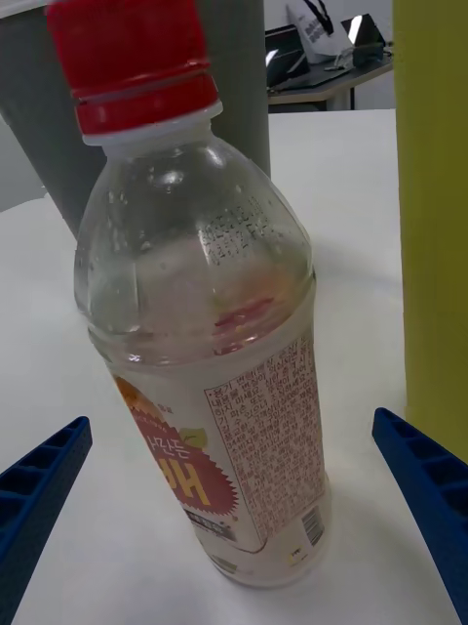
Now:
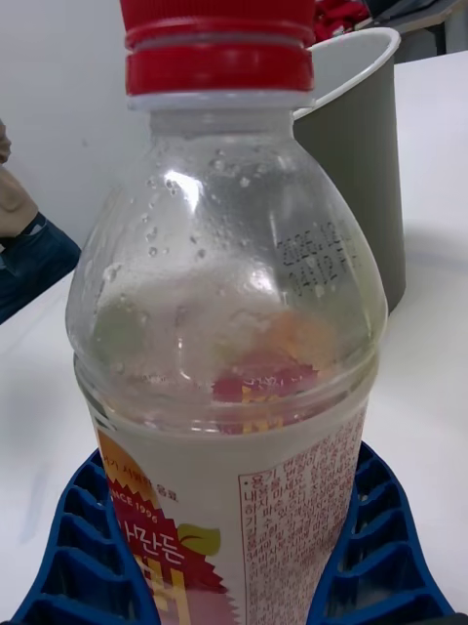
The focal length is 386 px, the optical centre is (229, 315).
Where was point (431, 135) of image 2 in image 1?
[310, 163]
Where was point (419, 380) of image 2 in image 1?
hidden
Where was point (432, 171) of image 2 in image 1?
[309, 189]
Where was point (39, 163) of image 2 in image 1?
out of view
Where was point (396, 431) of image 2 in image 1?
hidden
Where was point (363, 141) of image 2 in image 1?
[223, 63]
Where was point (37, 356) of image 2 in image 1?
out of view
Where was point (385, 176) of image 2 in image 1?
[251, 128]
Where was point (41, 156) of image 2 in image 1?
out of view
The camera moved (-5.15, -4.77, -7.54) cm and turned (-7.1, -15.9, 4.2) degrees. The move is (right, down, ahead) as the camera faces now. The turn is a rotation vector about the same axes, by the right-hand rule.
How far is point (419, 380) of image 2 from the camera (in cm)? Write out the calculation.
Match in image 1: hidden, so can't triangulate
Estimated depth ≈ 32.7 cm
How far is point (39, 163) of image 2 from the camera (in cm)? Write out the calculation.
Match in image 1: out of view, so can't triangulate
Estimated depth ≈ 106.1 cm
